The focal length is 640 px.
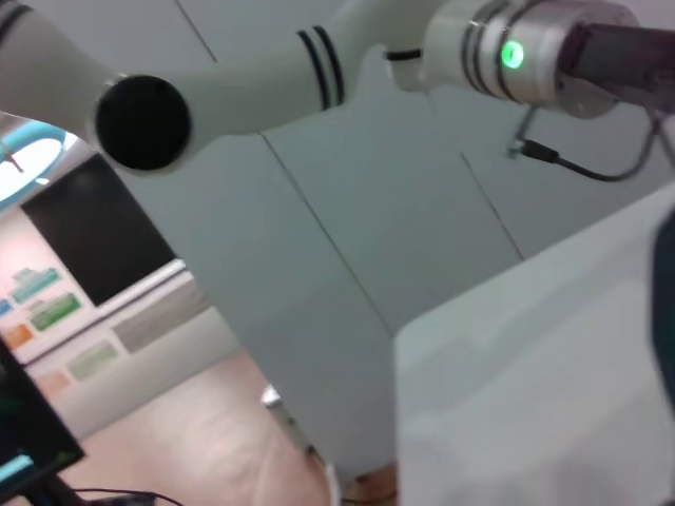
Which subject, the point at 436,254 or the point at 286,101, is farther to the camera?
the point at 436,254

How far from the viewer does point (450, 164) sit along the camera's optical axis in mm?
1481

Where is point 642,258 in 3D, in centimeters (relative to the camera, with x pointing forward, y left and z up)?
(54.3, -25.1, -0.3)

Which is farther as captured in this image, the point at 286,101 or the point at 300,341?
the point at 300,341

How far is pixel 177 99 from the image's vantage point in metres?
0.392

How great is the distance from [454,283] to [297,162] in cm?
47.9

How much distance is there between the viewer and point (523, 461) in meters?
0.394

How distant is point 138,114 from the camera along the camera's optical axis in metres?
0.385

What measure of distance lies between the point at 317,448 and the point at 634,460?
148.8cm

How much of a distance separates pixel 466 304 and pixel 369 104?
91.6 cm

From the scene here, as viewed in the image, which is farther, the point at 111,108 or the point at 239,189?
the point at 239,189

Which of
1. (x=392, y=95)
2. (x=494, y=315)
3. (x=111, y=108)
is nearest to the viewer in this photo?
(x=111, y=108)

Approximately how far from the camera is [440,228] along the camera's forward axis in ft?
5.013

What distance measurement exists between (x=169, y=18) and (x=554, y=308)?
4.060ft

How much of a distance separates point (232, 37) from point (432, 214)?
617 millimetres

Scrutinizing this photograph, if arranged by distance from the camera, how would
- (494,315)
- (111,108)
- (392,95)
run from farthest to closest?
(392,95)
(494,315)
(111,108)

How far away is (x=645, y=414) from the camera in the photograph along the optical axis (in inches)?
14.73

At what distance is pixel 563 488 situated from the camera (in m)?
0.357

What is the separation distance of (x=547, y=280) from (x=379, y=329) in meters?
1.043

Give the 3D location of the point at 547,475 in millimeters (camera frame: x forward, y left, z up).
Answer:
(372, -117, -128)

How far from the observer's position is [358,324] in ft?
5.329

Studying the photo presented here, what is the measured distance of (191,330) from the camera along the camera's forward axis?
10.713ft

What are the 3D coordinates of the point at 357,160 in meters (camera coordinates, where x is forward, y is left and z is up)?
(1.506, -0.029, 0.222)
